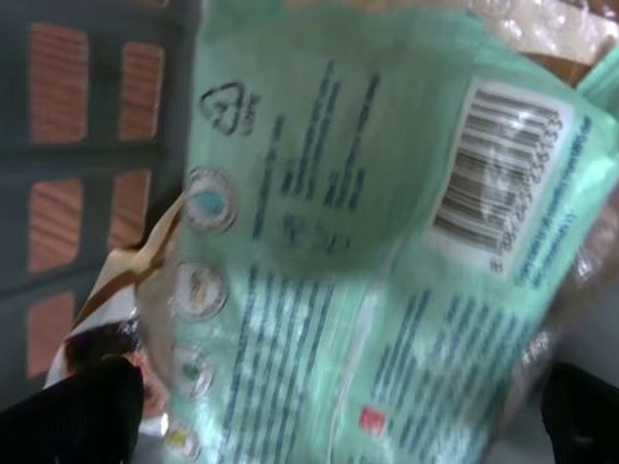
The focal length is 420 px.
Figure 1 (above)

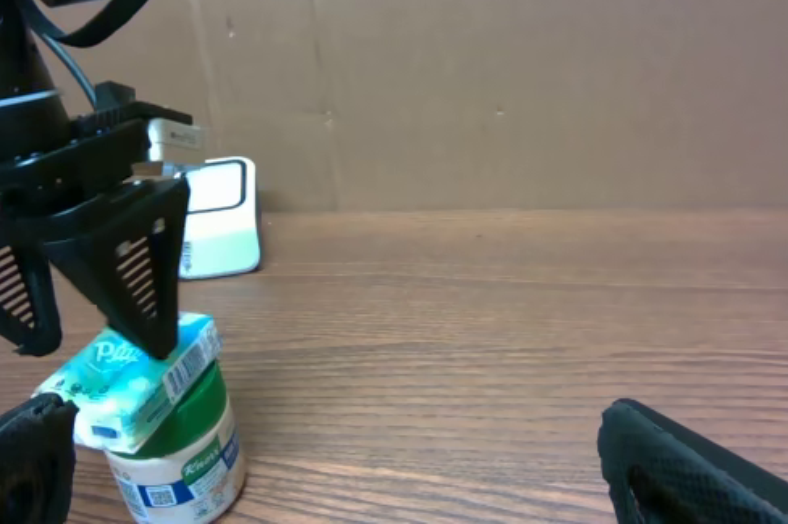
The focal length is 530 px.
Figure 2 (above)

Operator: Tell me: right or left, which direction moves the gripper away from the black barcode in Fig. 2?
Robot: right
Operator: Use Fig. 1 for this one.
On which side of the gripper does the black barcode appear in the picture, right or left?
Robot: right
